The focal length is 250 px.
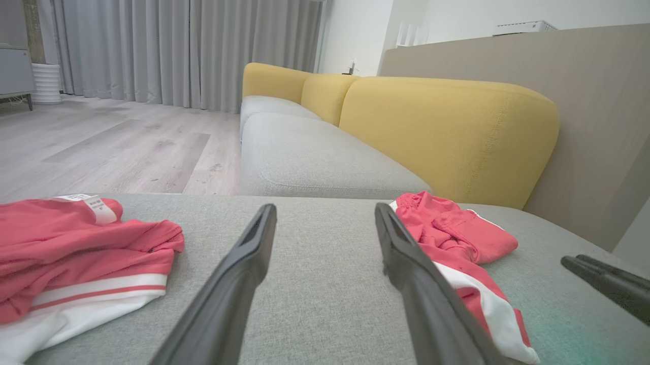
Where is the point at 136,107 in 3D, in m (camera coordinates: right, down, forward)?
(-2.111, -0.967, 2.697)

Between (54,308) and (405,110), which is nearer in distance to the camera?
(54,308)

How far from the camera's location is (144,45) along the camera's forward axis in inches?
109.56

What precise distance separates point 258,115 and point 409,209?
1221 mm

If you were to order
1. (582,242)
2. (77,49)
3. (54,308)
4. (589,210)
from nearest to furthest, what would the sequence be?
(54,308) < (582,242) < (589,210) < (77,49)

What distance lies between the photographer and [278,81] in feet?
8.519

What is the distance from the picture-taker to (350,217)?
0.400 m

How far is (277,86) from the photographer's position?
2.617 m

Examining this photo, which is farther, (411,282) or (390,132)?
(390,132)

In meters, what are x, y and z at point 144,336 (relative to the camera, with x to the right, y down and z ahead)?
(-0.133, 0.106, 0.176)

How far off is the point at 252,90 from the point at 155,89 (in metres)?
1.406

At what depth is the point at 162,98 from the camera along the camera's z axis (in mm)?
3050

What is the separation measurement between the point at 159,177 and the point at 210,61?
2.481 metres

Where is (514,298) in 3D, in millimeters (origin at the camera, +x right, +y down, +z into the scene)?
(218, 122, 279)

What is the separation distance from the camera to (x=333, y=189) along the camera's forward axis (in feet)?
2.106

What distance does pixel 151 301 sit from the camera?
0.201m

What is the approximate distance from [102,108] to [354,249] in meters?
3.166

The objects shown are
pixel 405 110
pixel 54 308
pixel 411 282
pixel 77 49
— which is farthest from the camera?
pixel 77 49

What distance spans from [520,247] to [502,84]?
1.834ft

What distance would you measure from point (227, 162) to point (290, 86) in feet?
4.690

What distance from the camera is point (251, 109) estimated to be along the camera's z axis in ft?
5.680

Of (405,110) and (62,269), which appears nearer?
(62,269)

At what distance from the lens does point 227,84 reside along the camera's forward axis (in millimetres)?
3228
